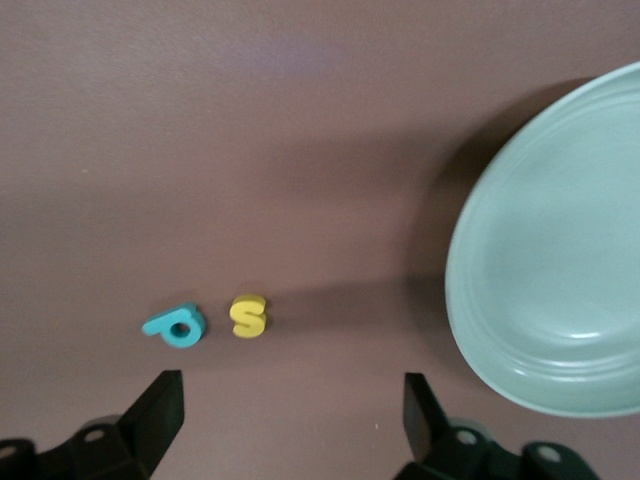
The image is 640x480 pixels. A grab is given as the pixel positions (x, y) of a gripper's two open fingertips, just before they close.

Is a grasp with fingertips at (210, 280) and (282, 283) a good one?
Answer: No

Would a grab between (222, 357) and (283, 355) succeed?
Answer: No

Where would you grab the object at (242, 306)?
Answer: [[215, 315], [284, 313]]

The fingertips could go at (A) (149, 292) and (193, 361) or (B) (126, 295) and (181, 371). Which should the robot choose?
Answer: A

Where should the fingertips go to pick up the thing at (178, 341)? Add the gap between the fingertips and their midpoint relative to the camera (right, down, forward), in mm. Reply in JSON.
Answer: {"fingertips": [[156, 294], [198, 355]], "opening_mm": 47, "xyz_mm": [-87, 51, 232]}

